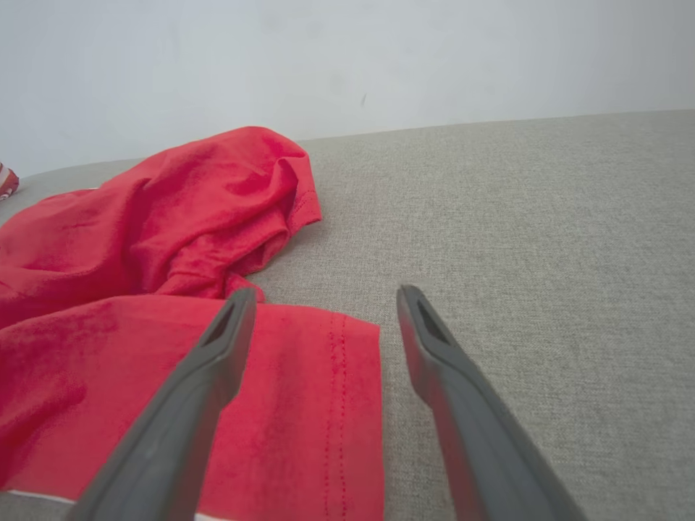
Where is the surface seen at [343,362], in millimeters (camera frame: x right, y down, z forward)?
(-1, 39, 133)

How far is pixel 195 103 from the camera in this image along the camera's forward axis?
603 millimetres

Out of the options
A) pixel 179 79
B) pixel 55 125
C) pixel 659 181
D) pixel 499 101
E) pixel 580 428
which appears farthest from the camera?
pixel 55 125

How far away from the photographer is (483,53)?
0.498m

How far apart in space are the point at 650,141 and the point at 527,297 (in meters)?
0.226

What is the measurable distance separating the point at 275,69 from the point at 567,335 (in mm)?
554

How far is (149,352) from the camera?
0.164 metres

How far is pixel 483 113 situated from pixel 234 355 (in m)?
0.559

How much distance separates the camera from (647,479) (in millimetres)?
111

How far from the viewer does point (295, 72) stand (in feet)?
1.812

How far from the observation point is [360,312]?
0.181 metres

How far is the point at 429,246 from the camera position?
212 millimetres

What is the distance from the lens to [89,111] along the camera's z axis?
0.645 metres

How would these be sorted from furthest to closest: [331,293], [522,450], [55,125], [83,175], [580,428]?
[55,125] > [83,175] > [331,293] > [580,428] > [522,450]

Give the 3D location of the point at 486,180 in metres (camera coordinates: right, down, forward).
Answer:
(0.101, -0.058, 0.263)

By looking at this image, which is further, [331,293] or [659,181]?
[659,181]

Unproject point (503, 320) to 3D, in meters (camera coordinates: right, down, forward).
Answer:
(0.074, 0.028, 0.166)

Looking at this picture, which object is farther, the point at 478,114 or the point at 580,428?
the point at 478,114

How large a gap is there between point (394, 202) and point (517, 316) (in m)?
0.121

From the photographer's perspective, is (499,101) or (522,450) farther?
(499,101)

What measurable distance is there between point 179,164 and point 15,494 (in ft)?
0.620

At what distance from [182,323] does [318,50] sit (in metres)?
0.497

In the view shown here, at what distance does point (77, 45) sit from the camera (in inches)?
22.94
